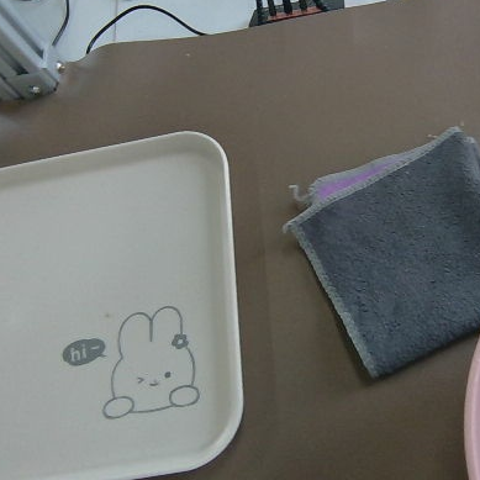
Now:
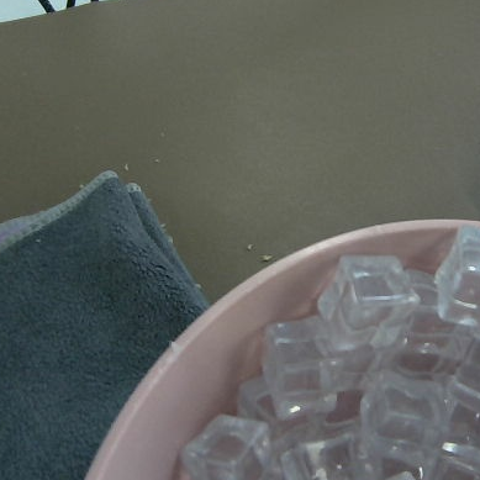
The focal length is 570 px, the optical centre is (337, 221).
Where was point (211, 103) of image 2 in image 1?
out of view
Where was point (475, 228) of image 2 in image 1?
out of view
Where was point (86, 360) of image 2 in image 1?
[444, 258]
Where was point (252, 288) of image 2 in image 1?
out of view
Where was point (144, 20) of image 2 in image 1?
[473, 5]
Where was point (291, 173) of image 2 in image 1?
out of view
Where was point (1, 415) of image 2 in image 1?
[391, 284]
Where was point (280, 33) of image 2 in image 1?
out of view
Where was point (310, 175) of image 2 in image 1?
out of view
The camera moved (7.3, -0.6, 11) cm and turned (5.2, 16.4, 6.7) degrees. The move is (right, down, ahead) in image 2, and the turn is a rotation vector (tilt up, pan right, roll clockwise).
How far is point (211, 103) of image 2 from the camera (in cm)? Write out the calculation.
Same point in image 1: out of view, so can't triangulate
Depth ~ 31.5 cm
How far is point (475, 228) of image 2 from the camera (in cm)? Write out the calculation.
Same point in image 1: out of view, so can't triangulate
Depth ~ 17.3 cm
